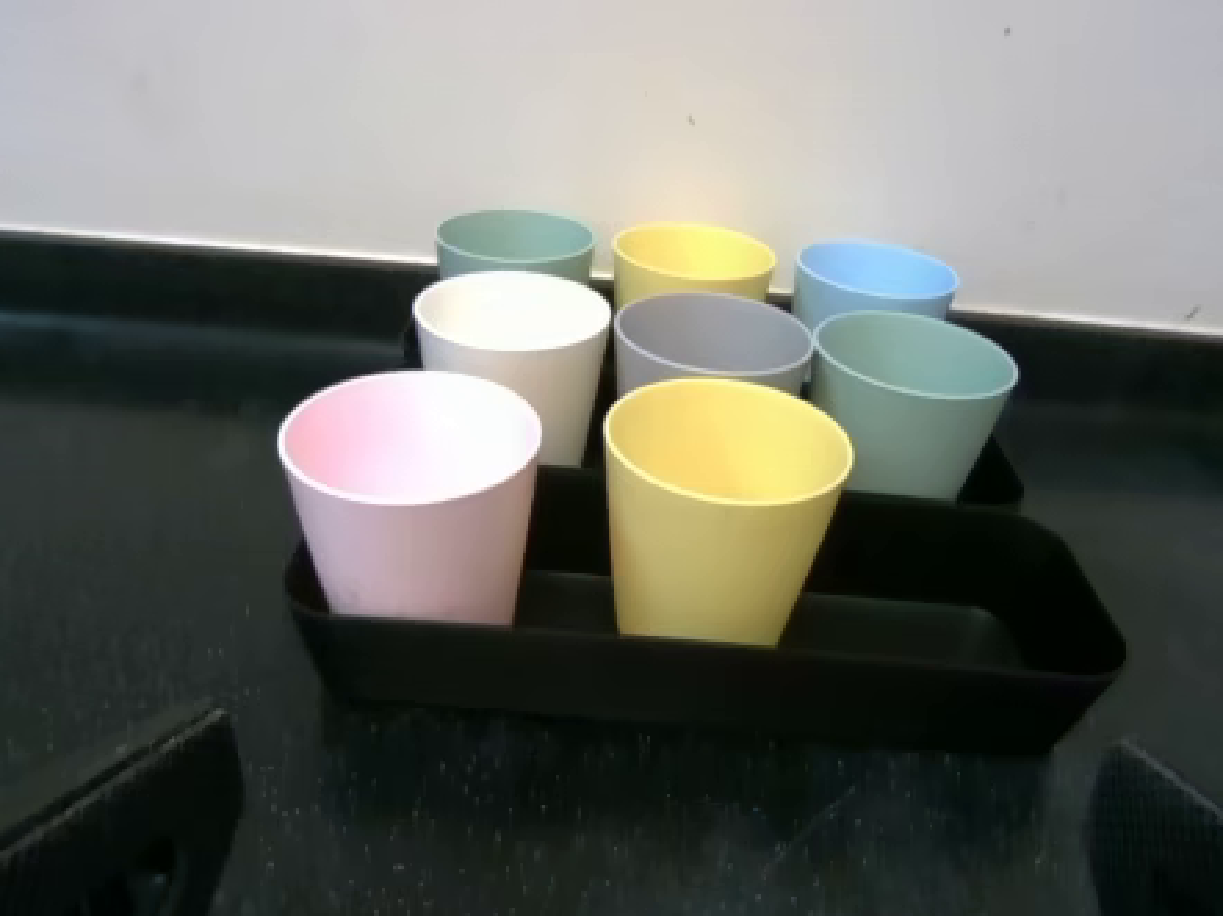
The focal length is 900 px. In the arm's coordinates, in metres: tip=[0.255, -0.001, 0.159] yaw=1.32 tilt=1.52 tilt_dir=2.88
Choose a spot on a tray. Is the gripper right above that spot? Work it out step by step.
Tray: pixel (942, 679)
Spot straight below the gripper: below the picture
Gap right in the picture ≈ 0.097 m
Gap up in the picture ≈ 0.149 m
Picture right, in the arm's axes = (cos(yaw), sin(yaw)) = (cos(1.32), sin(1.32)) = (0.248, 0.969)
Picture up, in the arm's axes = (-sin(yaw), cos(yaw)) = (-0.969, 0.248)
Move = gap right * picture right + gap up * picture up = 0.097 * (0.248, 0.969) + 0.149 * (-0.969, 0.248) = (-0.120, 0.131) m
New position = tip + move = (0.255, -0.001) + (-0.120, 0.131) = (0.135, 0.130) m
Length of the move = sqrt((-0.120)^2 + 0.131^2) = 0.178 m
Lined up (within 0.02 m)? 0.178 >= 0.02, so no
